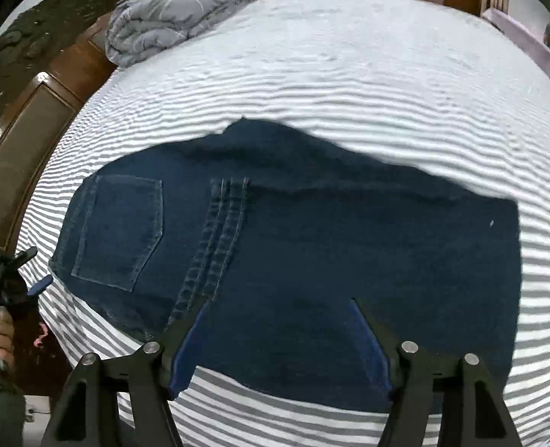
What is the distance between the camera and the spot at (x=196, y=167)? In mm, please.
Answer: 262 millimeters
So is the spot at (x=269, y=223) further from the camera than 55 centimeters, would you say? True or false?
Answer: false
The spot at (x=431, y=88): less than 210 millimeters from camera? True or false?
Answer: false
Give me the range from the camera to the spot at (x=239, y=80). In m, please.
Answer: 0.379 meters
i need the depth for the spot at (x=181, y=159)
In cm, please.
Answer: 27.5 centimeters
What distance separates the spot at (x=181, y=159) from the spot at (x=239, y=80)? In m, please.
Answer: 0.219 meters
